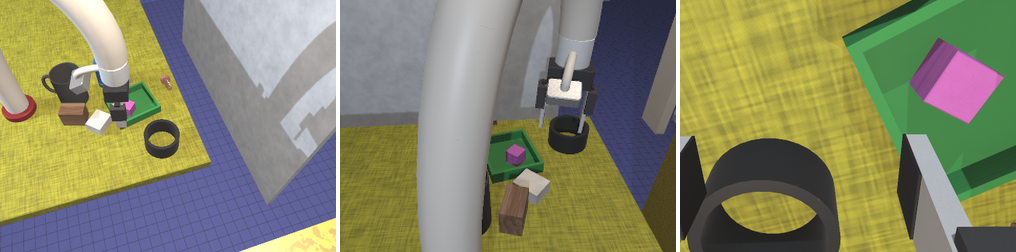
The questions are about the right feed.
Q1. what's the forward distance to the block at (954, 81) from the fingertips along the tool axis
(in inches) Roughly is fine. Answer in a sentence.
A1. The fingertips would draw level with the block at (954, 81) after a forward move of 3 inches.

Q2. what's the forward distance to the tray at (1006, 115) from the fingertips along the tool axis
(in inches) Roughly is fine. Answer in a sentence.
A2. The fingertips would draw level with the tray at (1006, 115) after a forward move of 4 inches.

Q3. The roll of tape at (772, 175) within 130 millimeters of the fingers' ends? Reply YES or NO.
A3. YES.

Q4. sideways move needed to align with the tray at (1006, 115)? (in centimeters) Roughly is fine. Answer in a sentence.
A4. Compared with the fingertips, the tray at (1006, 115) sits off to the side by 13 centimeters right.

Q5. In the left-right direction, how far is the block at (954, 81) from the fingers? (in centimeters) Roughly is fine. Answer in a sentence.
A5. The lateral offset of the block at (954, 81) from the gripper fingertips is 8 centimeters right.

